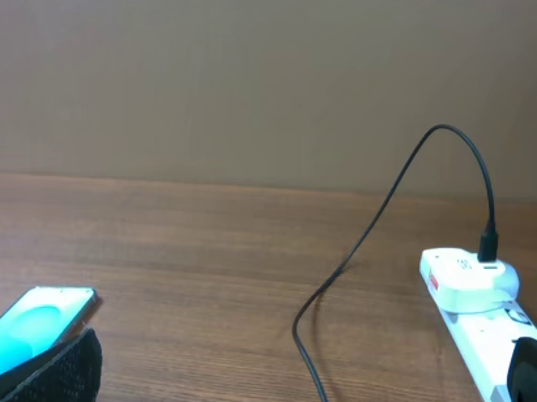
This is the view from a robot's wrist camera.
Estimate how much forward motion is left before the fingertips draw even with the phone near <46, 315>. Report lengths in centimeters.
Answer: 22.3cm
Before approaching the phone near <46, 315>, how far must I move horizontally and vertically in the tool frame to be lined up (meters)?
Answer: 0.231m to the left, 0.175m down
